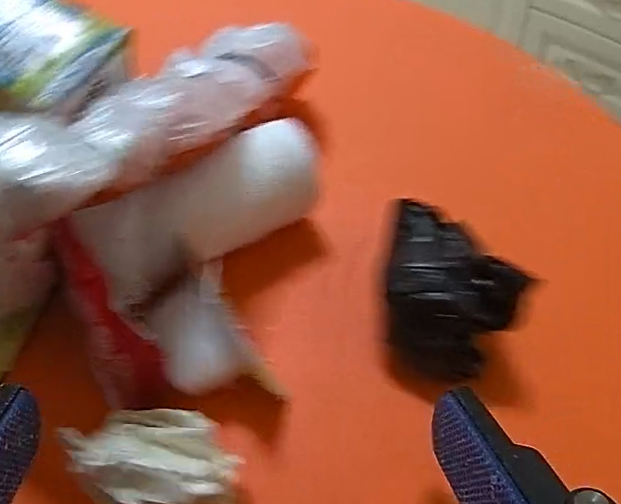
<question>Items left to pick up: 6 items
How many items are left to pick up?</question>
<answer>6 items</answer>
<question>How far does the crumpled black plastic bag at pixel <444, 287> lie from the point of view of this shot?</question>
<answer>13.4 cm</answer>
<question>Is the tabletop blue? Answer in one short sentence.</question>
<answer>No, the tabletop is orange.</answer>
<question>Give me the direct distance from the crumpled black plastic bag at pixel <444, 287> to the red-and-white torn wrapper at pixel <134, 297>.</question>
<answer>8.1 cm</answer>
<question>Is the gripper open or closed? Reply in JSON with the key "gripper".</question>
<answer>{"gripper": "open"}</answer>
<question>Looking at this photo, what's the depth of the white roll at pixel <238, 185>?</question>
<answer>15.0 cm</answer>
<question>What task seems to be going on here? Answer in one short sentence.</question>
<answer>The gripper seems to be clearing or sorting rubbish on a table.</answer>
